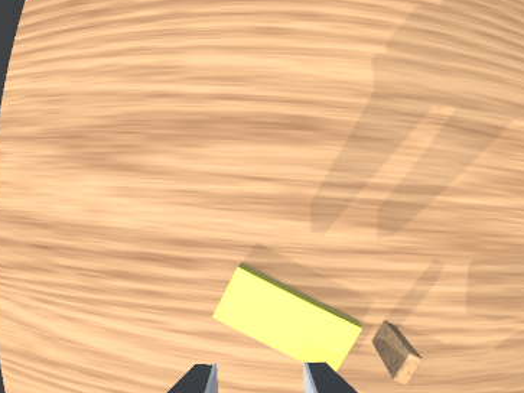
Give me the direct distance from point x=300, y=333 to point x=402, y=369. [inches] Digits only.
2.2
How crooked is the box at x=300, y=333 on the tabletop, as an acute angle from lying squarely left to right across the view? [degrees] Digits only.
27
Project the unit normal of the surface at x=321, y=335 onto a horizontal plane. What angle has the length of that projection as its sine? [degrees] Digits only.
0
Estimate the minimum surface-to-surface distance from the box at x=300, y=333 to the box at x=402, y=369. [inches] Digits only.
0.5
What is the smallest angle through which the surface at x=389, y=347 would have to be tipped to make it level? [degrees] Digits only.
90
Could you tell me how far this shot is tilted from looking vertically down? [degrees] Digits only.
5
